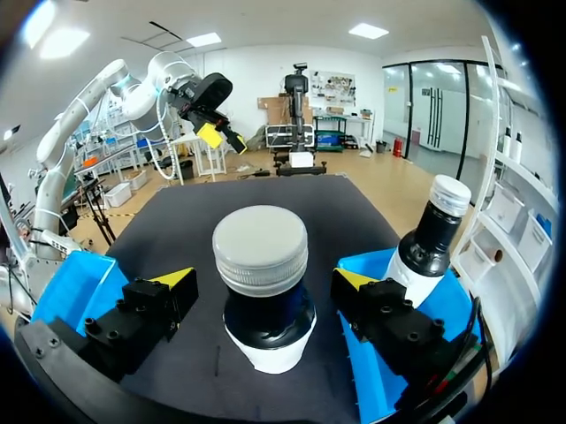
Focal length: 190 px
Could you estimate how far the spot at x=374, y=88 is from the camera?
Approx. 3.42 metres.

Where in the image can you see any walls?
x=256, y=75

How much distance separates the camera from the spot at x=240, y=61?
Approx. 3.11 metres.

